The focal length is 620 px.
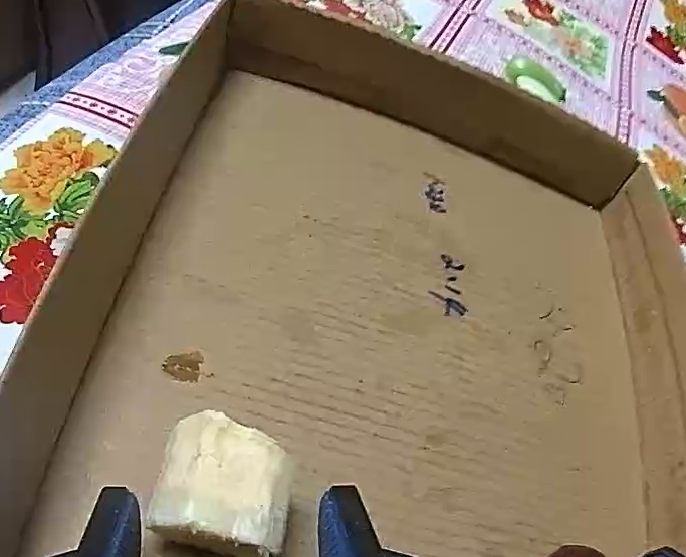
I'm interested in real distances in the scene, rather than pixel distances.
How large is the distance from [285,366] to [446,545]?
0.225 ft

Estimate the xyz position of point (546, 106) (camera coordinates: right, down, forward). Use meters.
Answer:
(0.093, -0.077, 0.261)

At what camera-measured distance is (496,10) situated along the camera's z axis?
398 millimetres

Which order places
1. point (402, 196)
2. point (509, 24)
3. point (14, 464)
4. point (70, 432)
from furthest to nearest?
point (509, 24) → point (402, 196) → point (70, 432) → point (14, 464)

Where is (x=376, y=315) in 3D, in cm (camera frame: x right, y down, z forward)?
(1.1, 1.2, 19.9)

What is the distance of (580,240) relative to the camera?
26.8cm

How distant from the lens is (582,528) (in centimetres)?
17.6

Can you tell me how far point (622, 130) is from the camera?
356 mm

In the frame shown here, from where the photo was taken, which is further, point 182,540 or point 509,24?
point 509,24

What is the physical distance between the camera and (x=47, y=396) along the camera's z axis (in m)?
0.132

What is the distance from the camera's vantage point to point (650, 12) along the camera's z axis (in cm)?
46.6

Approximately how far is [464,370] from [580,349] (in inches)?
2.29

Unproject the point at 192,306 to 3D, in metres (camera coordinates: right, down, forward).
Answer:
(-0.044, 0.008, 0.179)

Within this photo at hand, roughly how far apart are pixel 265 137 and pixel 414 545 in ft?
0.518

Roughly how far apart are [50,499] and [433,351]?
0.123 meters

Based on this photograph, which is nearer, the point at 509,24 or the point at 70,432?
the point at 70,432

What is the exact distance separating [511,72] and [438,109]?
0.112 m

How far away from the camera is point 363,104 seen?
269mm

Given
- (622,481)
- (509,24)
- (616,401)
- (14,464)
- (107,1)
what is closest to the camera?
(14,464)

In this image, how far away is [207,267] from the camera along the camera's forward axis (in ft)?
0.621

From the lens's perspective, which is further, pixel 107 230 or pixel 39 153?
pixel 39 153

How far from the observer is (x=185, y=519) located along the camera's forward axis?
11.4cm

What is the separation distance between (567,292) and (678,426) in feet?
0.230
